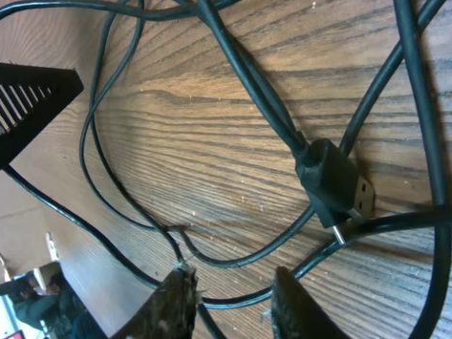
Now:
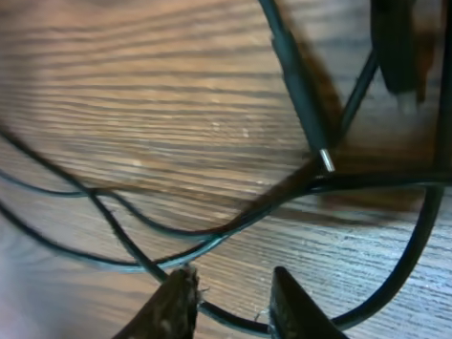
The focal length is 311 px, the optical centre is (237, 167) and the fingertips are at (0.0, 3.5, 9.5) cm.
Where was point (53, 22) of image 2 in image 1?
[146, 108]
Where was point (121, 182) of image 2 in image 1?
[184, 225]
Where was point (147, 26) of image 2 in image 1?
[200, 122]
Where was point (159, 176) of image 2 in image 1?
[207, 225]
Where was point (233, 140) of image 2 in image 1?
[254, 212]
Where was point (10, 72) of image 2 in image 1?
[121, 135]
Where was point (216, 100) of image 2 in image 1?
[242, 181]
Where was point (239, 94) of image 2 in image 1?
[256, 179]
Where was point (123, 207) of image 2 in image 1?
[185, 243]
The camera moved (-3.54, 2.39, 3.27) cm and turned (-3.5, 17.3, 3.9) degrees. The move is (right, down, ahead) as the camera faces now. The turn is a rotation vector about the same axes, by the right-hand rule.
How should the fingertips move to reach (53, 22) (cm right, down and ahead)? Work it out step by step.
In image 1: (146, 108)
Lens distortion: small
Corrected for the turn = (146, 108) rotated by (3.5, -17.3, -3.9) degrees = (22, 88)
Parallax in y = 88 − 22 = 66 px
Pixels from centre = 88 − 167 = -79 px
Depth = (focal length × move down − pixels from centre × move ahead) ÷ parallax = (311 × 2.39 − (-79) × 3.27) ÷ 66 = (743.29 − (-258.33)) ÷ 66 = 1001.62 ÷ 66 = 15.2 cm
Right of the camera ≈ -9.2 cm
Down from the camera ≈ -7.2 cm
Offset = (right, down, depth) − fingertips = (-9.2, -7.2, 15.2) − (0.0, 3.5, 9.5) = (-9.2, -10.7, 5.7) cm
Between the fingers? no
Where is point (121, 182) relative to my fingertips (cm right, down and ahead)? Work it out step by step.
In image 1: (184, 225)
Lens distortion: small
Corrected for the turn = (184, 225) rotated by (3.5, -17.3, -3.9) degrees = (84, 218)
Parallax in x = 84 − 121 = -37 px
Pixels from centre = 84 − 237 = -153 px
Depth = (focal length × move right − pixels from centre × move ahead) ÷ parallax = (311 × (-3.54) − (-153) × 3.27) ÷ (-37) = (-1100.94 − (-500.31)) ÷ (-37) = -600.63 ÷ (-37) = 16.2 cm
Right of the camera = (x − centre x) × depth ÷ focal length = (121 − 237) × 16.2 ÷ 311 = -6.0 cm
Down from the camera = (y − centre y) × depth ÷ focal length = (182 − 167) × 16.2 ÷ 311 = 0.8 cm
Offset = (right, down, depth) − fingertips = (-6.0, 0.8, 16.2) − (0.0, 3.5, 9.5) = (-6.0, -2.7, 6.7) cm
Between the fingers? no
